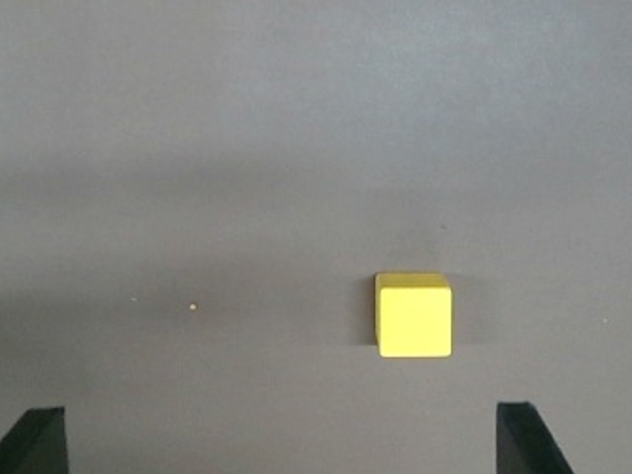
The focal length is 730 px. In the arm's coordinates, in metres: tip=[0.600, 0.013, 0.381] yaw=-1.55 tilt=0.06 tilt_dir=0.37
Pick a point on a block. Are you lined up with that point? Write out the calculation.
Block: at (415, 316)
Spot straight below the gripper: (323, 201)
Gap right in the picture ~ 0.064 m
Gap up in the picture ~ -0.074 m
Picture right, in the arm's axes = (cos(yaw), sin(yaw)) = (cos(-1.55), sin(-1.55)) = (0.021, -1.000)
Picture up, in the arm's axes = (-sin(yaw), cos(yaw)) = (1.000, 0.021)
Move = gap right * picture right + gap up * picture up = 0.064 * (0.021, -1.000) + (-0.074) * (1.000, 0.021) = (-0.073, -0.066) m
Target = tip + move = (0.600, 0.013) + (-0.073, -0.066) = (0.527, -0.053) m
Length of the move = sqrt((-0.073)**2 + (-0.066)**2) = 0.098 m
Lined up (within 0.02 m)? 0.098 >= 0.02, so no
